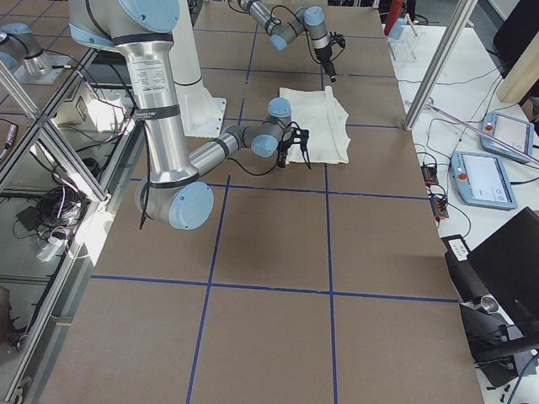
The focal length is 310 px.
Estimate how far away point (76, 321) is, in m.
0.950
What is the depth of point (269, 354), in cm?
89.9
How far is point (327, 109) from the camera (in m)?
1.498
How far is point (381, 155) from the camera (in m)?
1.351
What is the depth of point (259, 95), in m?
1.579
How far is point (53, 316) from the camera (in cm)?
174.6
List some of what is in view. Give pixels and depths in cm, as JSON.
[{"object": "black laptop", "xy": [505, 267], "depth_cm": 87.8}, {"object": "aluminium frame post", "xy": [461, 13], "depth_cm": 101.3}, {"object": "blue plastic cup", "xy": [395, 33], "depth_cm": 196.9}, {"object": "clear acrylic rack", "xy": [404, 49], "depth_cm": 197.5}, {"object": "white grabber stick tool", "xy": [429, 103], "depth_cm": 166.6}, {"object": "red cylinder canister", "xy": [394, 12], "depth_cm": 200.6}]
